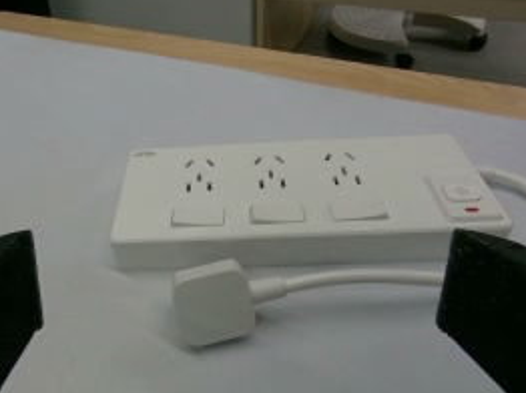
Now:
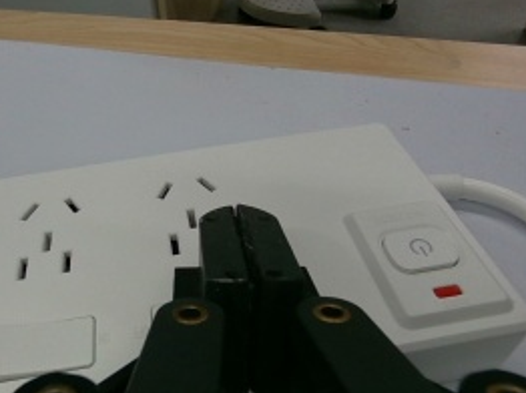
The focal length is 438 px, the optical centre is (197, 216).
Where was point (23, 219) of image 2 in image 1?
[255, 163]
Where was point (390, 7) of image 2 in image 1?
[480, 39]
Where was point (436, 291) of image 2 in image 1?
[466, 209]
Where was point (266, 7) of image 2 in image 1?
[355, 32]
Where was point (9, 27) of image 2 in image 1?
[183, 50]
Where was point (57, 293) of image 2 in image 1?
[281, 195]
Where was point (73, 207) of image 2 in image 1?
[280, 160]
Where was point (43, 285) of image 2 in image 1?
[273, 191]
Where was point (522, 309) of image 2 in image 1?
[507, 220]
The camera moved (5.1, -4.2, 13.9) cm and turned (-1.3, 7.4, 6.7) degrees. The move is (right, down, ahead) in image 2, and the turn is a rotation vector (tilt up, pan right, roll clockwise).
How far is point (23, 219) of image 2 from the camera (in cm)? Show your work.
Match in image 1: (255, 163)
Lens distortion: small
Corrected for the turn = (255, 163) rotated by (1.3, -7.4, -6.7) degrees = (191, 150)
Shift in x = 191 − 23 = 168 px
Pixels from centre = 191 − 197 = -6 px
Depth = (focal length × move right − pixels from centre × move ahead) ÷ shift = (438 × 5.1 − (-6) × 13.9) ÷ 168 = (2233.8 − (-83.4)) ÷ 168 = 2317.2 ÷ 168 = 13.8 cm
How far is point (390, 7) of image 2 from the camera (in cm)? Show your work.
Match in image 1: (480, 39)
Lens distortion: small
Corrected for the turn = (480, 39) rotated by (1.3, -7.4, -6.7) degrees = (387, 13)
Shift in y = 13 − 7 = 6 px, too small to triangulate
Depth ≈ 161.7 cm
